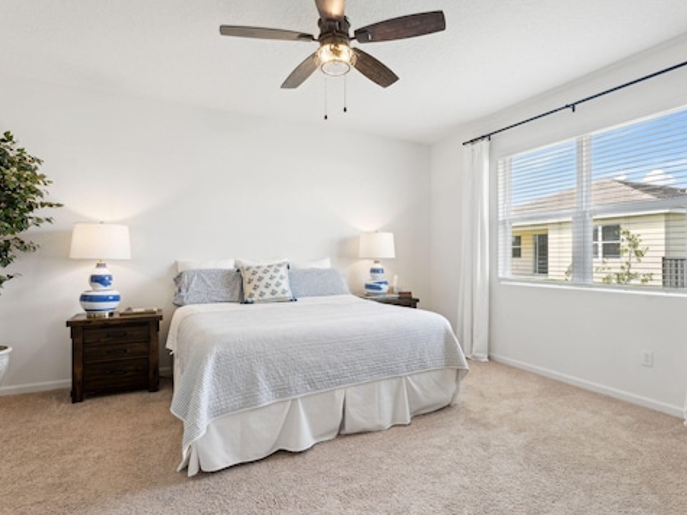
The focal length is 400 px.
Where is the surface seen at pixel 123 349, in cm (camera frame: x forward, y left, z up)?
(324, 172, -72)

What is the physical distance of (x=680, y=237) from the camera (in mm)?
2670

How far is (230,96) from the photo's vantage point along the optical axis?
3.60 metres

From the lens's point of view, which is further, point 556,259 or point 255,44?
point 556,259

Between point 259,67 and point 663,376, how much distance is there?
3.67m

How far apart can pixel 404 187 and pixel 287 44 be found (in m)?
2.60

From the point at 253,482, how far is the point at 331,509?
0.45m

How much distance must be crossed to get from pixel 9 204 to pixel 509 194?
4219 millimetres

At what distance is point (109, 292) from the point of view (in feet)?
10.6

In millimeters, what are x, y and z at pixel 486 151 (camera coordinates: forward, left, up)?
(4098, -1510, 1115)

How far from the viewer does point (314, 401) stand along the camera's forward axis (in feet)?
7.63

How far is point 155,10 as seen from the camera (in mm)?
2374

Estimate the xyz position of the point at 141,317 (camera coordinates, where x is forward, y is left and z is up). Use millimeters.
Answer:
(3241, 1594, -475)

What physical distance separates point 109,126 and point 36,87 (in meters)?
0.56

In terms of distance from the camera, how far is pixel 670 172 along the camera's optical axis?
2.71 meters

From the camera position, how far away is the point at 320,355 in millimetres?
2327

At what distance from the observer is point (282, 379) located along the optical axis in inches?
87.2

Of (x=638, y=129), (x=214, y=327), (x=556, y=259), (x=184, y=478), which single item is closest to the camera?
(x=184, y=478)

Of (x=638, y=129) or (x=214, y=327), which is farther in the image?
(x=638, y=129)

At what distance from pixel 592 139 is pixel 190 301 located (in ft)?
12.0

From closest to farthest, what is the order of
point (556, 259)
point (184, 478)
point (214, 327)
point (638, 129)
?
point (184, 478) < point (214, 327) < point (638, 129) < point (556, 259)

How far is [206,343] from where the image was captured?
2117mm

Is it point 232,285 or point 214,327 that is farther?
point 232,285
